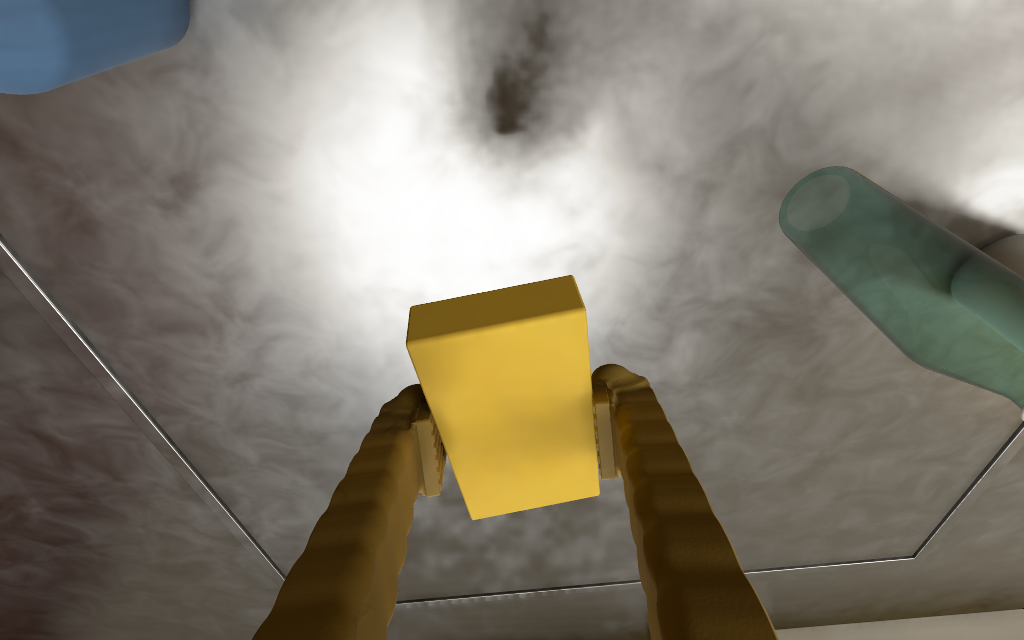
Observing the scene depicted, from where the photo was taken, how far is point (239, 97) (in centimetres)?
31.4

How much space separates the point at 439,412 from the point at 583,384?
5.9cm

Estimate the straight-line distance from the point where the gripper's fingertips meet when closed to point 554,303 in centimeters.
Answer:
7.2

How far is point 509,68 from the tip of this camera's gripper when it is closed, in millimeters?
220

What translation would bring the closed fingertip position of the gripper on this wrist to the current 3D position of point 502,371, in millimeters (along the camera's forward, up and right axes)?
(-40, 27, -6)

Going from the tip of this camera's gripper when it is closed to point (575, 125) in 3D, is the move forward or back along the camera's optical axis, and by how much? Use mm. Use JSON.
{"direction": "forward", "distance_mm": 104}

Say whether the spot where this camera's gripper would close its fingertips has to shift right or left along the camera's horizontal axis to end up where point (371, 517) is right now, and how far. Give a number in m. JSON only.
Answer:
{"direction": "left", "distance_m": 0.039}

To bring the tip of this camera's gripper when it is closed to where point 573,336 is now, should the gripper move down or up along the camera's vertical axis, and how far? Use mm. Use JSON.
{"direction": "up", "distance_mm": 40}

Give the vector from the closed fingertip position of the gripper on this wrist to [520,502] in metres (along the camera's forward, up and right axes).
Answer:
(0.015, -0.044, 0.002)

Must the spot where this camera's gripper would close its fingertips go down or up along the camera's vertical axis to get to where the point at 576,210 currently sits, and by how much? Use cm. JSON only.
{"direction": "up", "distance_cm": 12.9}

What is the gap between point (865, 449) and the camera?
574mm

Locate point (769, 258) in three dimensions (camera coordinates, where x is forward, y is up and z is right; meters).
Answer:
(0.406, 0.051, 0.212)

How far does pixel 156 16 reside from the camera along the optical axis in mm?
252

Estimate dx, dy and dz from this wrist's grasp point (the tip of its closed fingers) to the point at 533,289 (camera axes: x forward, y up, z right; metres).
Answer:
(-0.038, 0.058, 0.006)

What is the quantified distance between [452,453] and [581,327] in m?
0.083

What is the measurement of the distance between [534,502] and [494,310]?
11.4 centimetres

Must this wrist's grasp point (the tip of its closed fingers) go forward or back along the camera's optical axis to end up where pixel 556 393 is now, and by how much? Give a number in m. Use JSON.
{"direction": "back", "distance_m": 0.029}

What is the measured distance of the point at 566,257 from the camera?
39.7 centimetres

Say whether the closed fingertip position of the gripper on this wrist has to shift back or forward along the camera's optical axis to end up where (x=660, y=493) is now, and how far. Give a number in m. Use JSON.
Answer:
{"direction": "back", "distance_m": 0.107}

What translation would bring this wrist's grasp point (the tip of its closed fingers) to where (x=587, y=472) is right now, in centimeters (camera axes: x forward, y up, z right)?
(0.6, -2.7, 3.4)
